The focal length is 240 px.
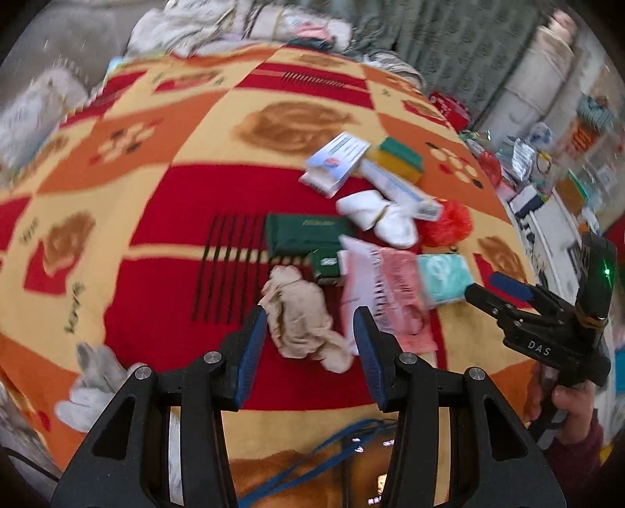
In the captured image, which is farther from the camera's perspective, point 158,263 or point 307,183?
point 307,183

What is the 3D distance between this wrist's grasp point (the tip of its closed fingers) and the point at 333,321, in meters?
0.065

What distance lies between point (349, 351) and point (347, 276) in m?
0.058

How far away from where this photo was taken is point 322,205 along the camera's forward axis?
25.4cm

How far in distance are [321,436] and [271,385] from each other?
0.180ft

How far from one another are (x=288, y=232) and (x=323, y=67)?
26.00 inches

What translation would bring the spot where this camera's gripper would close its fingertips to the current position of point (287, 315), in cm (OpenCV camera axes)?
(-1.4, 0.5, 2.5)

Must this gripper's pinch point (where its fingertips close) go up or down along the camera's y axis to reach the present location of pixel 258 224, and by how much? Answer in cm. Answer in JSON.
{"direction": "up", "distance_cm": 6.4}

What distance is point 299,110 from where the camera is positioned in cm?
36.3

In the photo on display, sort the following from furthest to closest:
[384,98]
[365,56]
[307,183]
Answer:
[365,56] → [384,98] → [307,183]

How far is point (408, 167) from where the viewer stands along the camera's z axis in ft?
0.903

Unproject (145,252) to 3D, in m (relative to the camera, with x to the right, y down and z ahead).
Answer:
(-0.149, -0.003, 0.183)

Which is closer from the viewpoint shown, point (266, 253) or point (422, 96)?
point (266, 253)

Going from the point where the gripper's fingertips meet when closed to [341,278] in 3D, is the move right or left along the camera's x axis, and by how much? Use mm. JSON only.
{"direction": "right", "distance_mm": 27}

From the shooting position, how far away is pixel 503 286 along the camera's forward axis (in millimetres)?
211

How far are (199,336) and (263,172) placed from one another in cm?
18.9

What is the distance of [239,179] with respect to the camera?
25.0cm

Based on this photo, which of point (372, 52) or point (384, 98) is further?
point (372, 52)

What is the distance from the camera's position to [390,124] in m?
0.415

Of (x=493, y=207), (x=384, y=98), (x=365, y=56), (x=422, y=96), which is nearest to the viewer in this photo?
(x=493, y=207)

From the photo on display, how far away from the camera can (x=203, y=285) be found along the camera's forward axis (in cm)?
18.2

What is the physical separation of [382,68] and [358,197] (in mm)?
1288

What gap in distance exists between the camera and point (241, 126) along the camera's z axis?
0.306 m

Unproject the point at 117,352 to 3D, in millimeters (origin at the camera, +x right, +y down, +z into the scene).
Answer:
(-152, 76, 134)

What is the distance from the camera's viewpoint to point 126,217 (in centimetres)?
19.8

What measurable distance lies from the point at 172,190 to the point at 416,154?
34.6 cm

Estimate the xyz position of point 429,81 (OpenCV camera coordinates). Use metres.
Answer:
(1.064, -1.533, 1.511)
